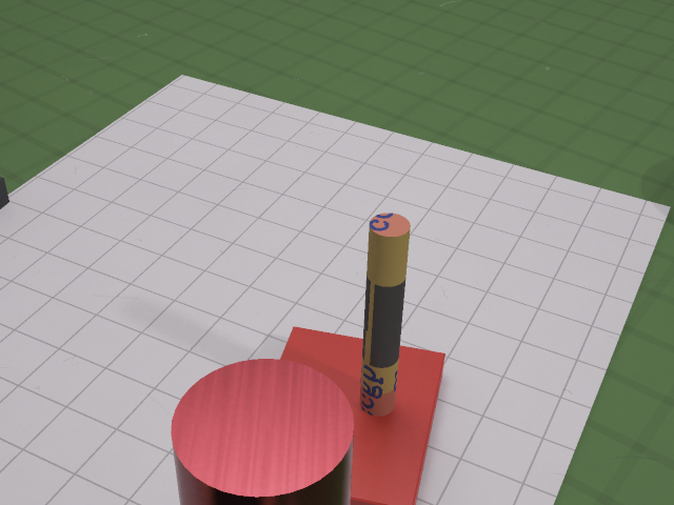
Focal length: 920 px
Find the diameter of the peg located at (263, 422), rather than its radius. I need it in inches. approx. 1 inch
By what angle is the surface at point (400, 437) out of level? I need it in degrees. approx. 0 deg
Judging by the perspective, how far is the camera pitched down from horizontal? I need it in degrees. approx. 37 deg
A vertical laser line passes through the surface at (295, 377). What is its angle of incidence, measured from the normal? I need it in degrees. approx. 0 deg
